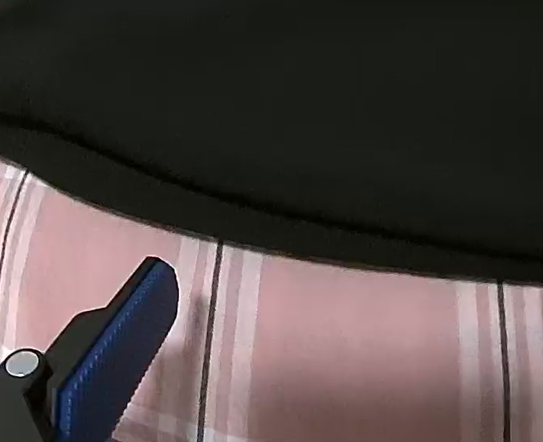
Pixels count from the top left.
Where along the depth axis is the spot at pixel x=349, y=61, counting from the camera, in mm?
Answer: 148 millimetres
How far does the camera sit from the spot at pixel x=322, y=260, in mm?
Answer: 134 millimetres
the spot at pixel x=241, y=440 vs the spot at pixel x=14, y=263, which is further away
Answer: the spot at pixel x=14, y=263
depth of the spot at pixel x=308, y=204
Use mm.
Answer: 136 millimetres
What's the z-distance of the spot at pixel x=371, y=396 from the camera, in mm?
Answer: 117 millimetres
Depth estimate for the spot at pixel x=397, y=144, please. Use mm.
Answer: 137 millimetres
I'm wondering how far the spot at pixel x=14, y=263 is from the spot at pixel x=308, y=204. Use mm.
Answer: 97 millimetres
